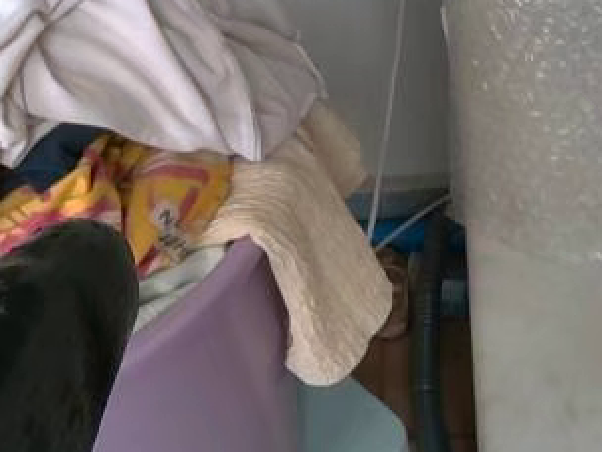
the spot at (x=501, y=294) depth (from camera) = 67 cm.
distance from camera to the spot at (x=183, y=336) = 42 cm.
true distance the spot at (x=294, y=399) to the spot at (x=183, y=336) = 20 cm.
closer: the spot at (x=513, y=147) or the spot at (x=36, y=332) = The spot at (x=36, y=332).
